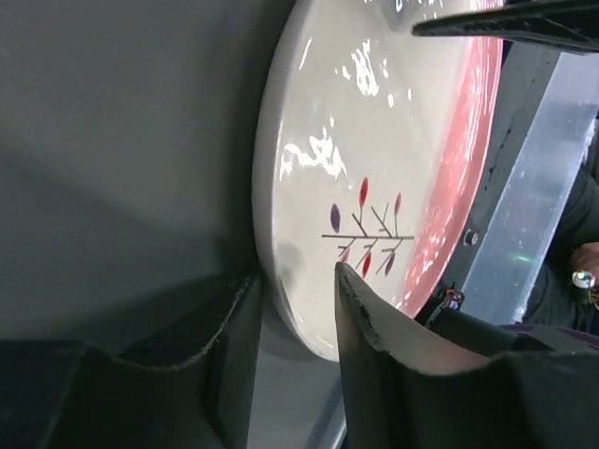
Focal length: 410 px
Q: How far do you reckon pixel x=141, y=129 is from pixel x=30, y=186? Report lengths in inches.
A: About 1.1 inches.
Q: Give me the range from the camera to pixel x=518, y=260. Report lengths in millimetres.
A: 546 millimetres.
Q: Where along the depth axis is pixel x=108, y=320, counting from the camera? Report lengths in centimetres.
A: About 10.9 centimetres from the camera.
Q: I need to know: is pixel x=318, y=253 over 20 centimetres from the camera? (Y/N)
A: N.
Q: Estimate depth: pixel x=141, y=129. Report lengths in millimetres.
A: 101 millimetres from the camera.
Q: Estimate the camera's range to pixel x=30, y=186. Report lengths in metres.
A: It's about 0.085 metres away.
